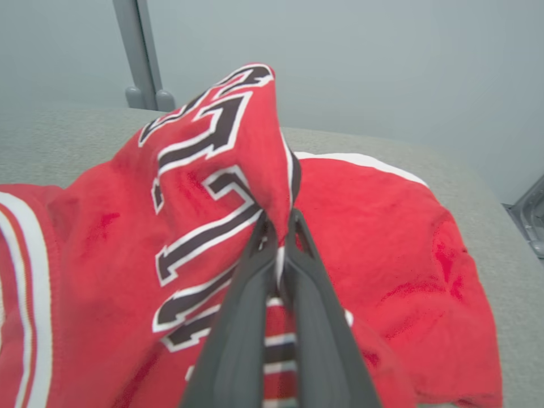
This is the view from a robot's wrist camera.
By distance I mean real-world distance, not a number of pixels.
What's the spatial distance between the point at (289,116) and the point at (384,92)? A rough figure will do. 21cm
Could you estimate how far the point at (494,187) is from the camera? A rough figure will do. 70cm
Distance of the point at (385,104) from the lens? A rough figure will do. 59cm
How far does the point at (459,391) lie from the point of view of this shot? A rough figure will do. 14cm
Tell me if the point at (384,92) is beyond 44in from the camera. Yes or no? no
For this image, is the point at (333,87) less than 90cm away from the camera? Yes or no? yes
